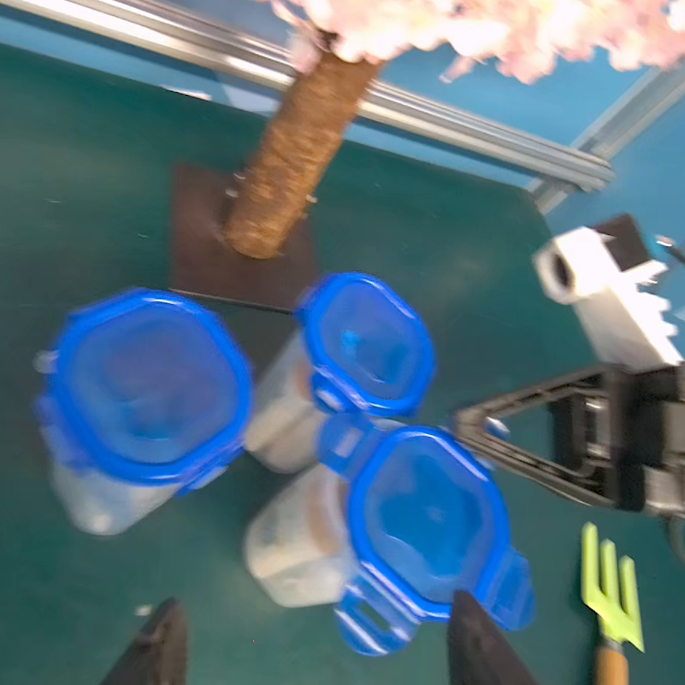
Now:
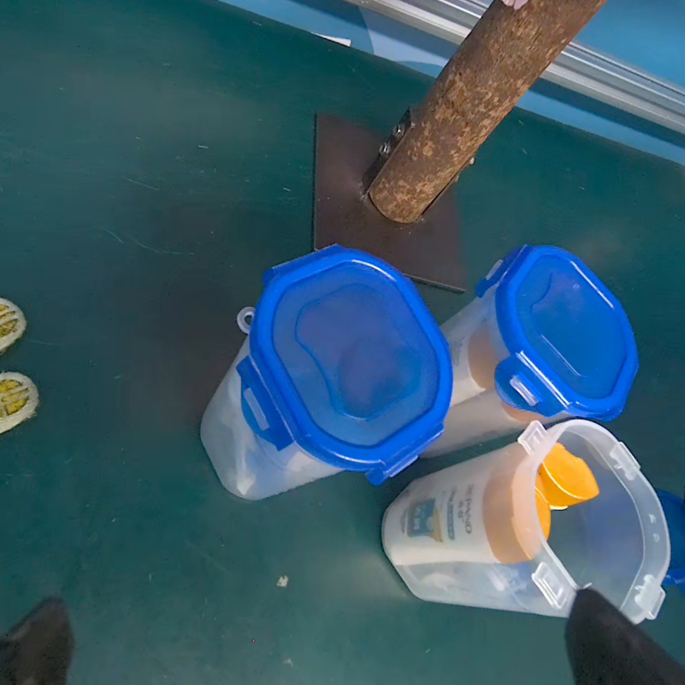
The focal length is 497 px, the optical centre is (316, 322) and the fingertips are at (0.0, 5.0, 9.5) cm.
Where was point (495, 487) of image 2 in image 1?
[316, 489]
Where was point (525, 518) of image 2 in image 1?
[336, 512]
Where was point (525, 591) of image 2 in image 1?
[353, 580]
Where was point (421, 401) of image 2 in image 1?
[222, 418]
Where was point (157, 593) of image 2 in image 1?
[6, 642]
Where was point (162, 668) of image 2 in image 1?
out of view
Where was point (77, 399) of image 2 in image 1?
out of view
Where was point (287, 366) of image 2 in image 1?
[86, 400]
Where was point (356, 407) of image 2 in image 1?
[155, 430]
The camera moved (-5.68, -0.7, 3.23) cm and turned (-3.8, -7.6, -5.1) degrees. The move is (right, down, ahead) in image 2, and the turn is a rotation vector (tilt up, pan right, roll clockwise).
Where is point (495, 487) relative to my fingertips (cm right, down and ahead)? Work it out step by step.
In image 1: (316, 489)
Lens distortion: small
With the camera's turn undone = (316, 489) rotated by (3.8, 7.6, 5.1) degrees = (368, 456)
Disparity in x = 368 - 495 = -127 px
Pixels from centre = 368 - 316 = 52 px
Depth = (focal length · move right - pixels from centre · move ahead) / disparity = (497 · (-5.68) - 52 · 3.23) / (-127) = (-2822.96 - 167.96) / (-127) = -2990.92 / (-127) = 23.6 cm
Right of the camera ≈ 8.4 cm
Down from the camera ≈ 7.3 cm
Offset = (right, down, depth) - fingertips = (8.4, 7.3, 23.6) - (0.0, 5.0, 9.5) = (8.4, 2.3, 14.1) cm
If I closed now, would that point be between the fingertips? no
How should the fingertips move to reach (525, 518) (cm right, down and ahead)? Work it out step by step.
In image 1: (336, 512)
Lens distortion: small
With the camera's turn undone = (336, 512) rotated by (3.8, 7.6, 5.1) degrees = (386, 481)
Disparity in x = 386 - 525 = -139 px
Pixels from centre = 386 - 316 = 70 px
Depth = (focal length · move right - pixels from centre · move ahead) / disparity = (497 · (-5.68) - 70 · 3.23) / (-139) = (-2822.96 - 226.1) / (-139) = -3049.06 / (-139) = 21.9 cm
Right of the camera ≈ 9.2 cm
Down from the camera ≈ 8.0 cm
Offset = (right, down, depth) - fingertips = (9.2, 8.0, 21.9) - (0.0, 5.0, 9.5) = (9.2, 3.0, 12.4) cm
If I closed now, would that point be between the fingertips? no
